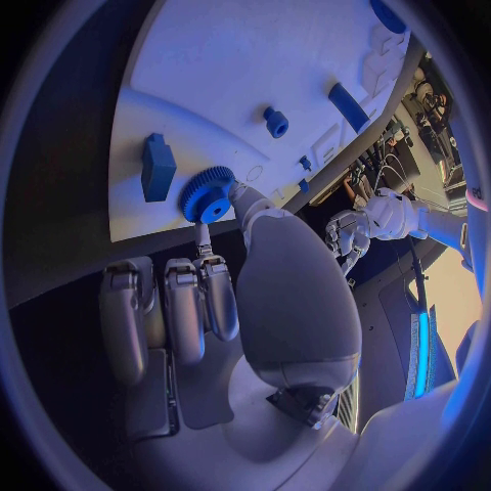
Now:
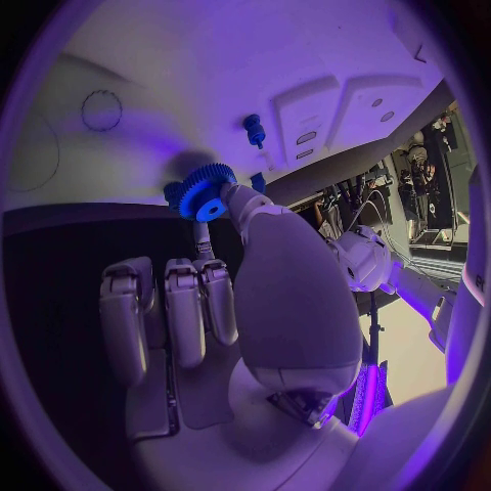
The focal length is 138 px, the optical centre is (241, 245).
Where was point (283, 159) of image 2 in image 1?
[316, 165]
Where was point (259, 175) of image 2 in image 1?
[303, 180]
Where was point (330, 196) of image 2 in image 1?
[357, 169]
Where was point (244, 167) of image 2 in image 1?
[296, 178]
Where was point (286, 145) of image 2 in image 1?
[318, 159]
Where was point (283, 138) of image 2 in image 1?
[317, 158]
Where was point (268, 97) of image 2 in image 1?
[309, 146]
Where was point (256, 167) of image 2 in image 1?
[302, 176]
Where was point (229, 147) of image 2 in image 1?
[291, 172]
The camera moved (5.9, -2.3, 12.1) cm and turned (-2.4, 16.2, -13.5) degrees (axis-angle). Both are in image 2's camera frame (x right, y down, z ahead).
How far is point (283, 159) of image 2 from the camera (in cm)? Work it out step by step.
Match in image 1: (316, 165)
Lens distortion: too large to triangulate
Estimated depth: about 17.5 cm
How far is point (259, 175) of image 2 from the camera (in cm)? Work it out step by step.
Match in image 1: (303, 180)
Lens distortion: too large to triangulate
Estimated depth: about 19.8 cm
